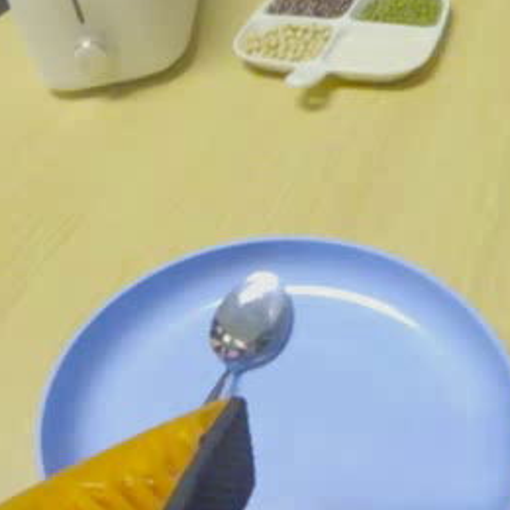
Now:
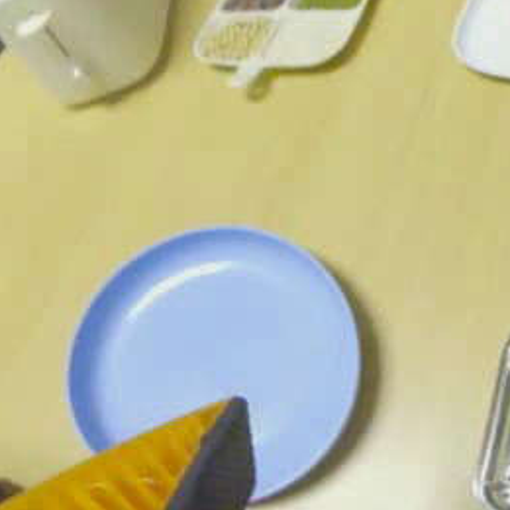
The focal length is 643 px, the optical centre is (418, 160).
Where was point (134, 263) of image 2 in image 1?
[167, 272]
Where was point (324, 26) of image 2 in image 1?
[397, 40]
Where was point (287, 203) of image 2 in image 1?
[365, 222]
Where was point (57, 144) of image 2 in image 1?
[33, 137]
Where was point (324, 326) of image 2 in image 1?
[444, 375]
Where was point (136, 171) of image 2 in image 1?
[144, 173]
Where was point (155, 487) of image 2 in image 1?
on the gripper
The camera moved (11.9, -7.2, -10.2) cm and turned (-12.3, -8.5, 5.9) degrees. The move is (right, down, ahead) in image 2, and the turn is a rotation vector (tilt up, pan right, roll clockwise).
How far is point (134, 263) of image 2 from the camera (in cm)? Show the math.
Match in image 1: (167, 272)
Lens distortion: too large to triangulate
Estimated depth ≈ 41.6 cm
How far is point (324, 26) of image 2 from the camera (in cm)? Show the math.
Match in image 1: (397, 40)
Lens distortion: too large to triangulate
Estimated depth ≈ 54.9 cm
